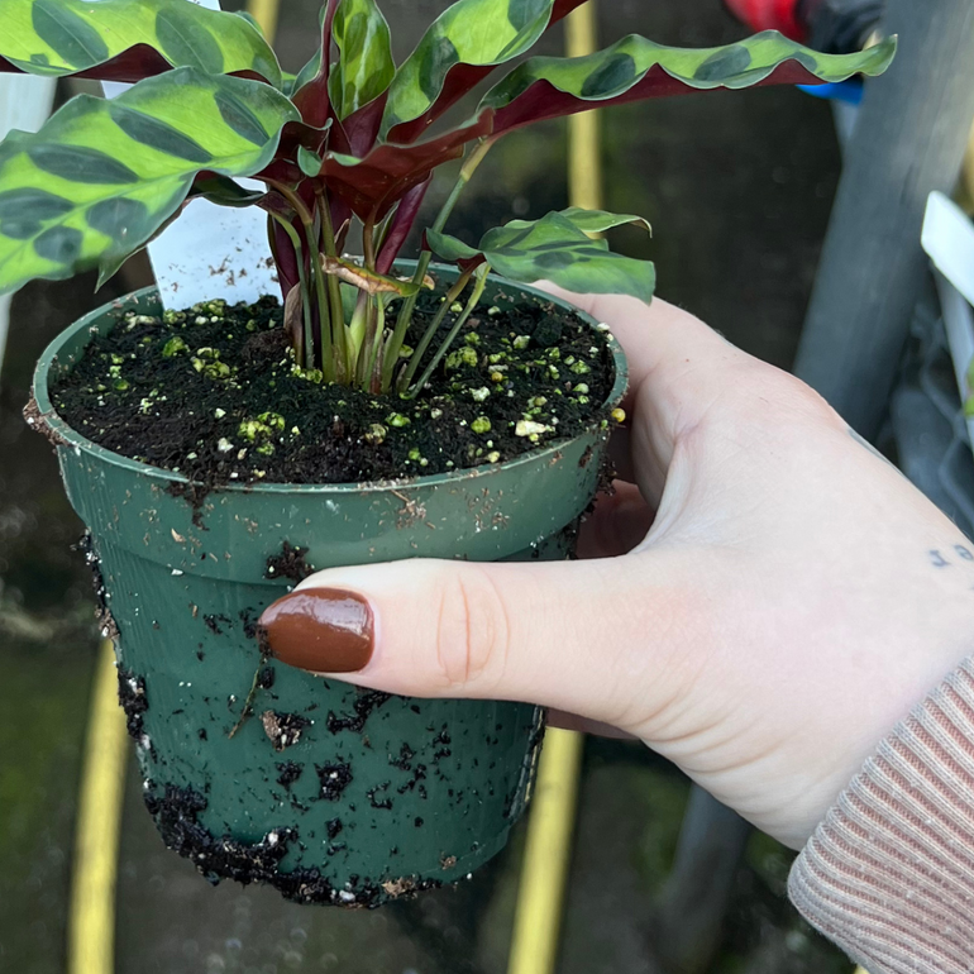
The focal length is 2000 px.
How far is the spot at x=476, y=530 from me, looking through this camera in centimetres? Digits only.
34.5

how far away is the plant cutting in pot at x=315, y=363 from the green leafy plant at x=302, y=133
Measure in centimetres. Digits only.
5.4

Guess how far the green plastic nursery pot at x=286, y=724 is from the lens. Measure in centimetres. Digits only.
36.5

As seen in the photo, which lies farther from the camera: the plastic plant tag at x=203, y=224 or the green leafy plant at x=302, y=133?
plastic plant tag

